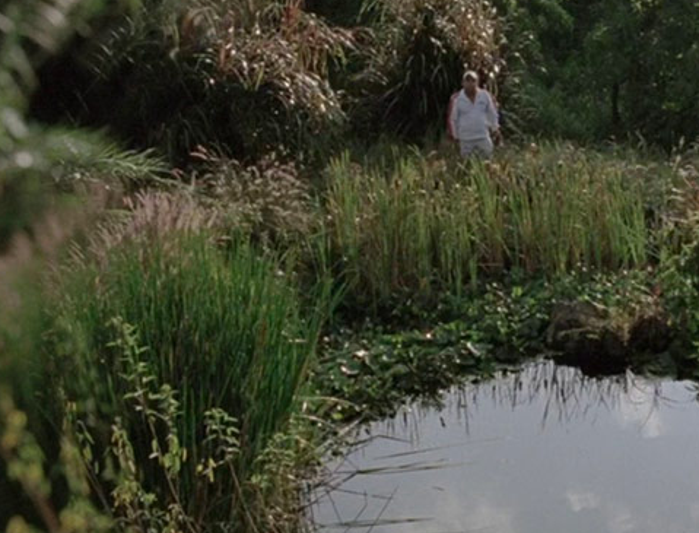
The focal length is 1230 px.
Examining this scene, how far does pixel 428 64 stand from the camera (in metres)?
9.99

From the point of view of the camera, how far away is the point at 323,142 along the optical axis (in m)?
8.95

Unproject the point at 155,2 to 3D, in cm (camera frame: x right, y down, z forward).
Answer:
(-132, -181, 853)

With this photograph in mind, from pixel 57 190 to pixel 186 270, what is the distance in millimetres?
524

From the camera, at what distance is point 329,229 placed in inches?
282

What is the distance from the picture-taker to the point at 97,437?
405 centimetres

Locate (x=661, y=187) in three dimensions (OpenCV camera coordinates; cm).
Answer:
(207, -52, 800)

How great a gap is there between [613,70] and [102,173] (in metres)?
5.17

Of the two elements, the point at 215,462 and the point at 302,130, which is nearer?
the point at 215,462

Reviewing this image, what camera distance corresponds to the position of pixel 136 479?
4059mm

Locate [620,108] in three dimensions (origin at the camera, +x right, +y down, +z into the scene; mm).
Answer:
(2257, -1314, 10038)

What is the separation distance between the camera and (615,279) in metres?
6.95

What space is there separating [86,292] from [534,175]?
4.11m

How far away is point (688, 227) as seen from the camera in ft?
23.2

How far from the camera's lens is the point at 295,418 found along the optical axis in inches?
185

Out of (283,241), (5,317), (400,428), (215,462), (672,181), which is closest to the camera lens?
(5,317)

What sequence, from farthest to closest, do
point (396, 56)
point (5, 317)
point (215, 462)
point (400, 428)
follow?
point (396, 56) → point (400, 428) → point (215, 462) → point (5, 317)

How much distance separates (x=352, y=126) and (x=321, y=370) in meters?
4.11

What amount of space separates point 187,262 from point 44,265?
905mm

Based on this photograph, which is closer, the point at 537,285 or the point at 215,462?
the point at 215,462

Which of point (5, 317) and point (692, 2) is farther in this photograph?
point (692, 2)

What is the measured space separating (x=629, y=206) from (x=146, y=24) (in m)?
3.45

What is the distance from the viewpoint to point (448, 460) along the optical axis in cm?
536
